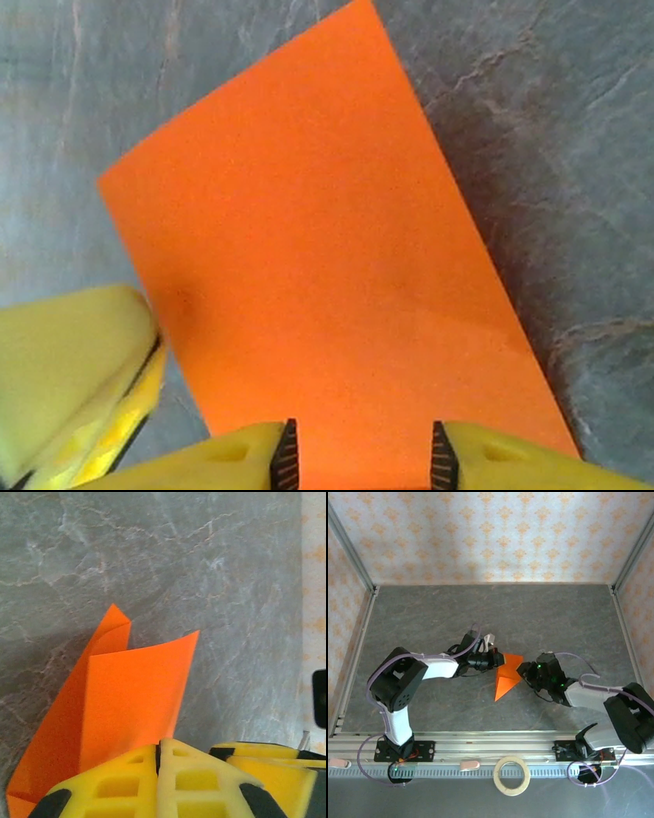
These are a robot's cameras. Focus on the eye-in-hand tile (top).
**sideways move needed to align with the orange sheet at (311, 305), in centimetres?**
1 centimetre left

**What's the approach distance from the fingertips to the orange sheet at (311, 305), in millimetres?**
approx. 40 millimetres

